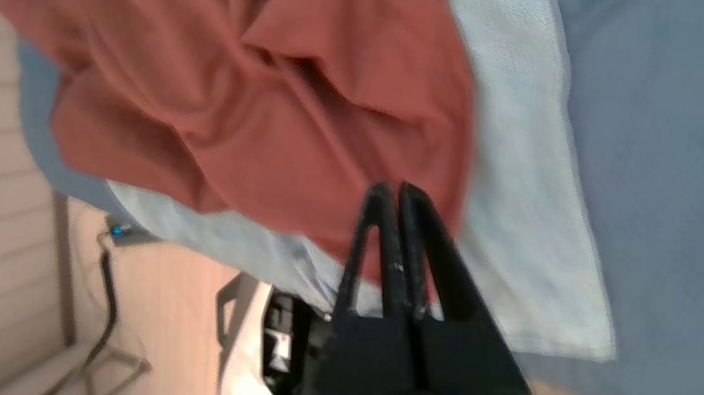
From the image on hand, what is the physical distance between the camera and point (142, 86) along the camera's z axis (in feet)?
0.992

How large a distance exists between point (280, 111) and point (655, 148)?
26.4cm

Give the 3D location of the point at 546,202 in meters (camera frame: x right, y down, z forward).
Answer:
(0.143, 0.004, 0.292)

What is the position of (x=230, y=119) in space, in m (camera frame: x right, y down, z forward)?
(-0.094, -0.060, 0.312)

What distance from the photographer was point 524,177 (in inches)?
11.46

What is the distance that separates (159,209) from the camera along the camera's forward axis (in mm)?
436

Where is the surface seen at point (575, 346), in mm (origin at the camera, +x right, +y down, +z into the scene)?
(179, 119, 315)

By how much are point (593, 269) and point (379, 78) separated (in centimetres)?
21.4

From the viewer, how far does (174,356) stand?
149.6 cm

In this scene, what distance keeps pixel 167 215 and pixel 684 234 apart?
45.9cm

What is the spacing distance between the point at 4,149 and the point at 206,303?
0.751 m

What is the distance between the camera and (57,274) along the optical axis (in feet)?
4.744

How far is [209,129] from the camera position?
31.1cm

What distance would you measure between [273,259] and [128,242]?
1.181m

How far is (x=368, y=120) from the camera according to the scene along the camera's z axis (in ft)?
1.002

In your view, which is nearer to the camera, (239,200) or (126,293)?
(239,200)

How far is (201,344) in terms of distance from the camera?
1426mm

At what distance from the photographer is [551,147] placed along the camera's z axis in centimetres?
28.1

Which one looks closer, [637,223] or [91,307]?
[637,223]

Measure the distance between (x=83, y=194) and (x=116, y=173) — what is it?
0.448ft
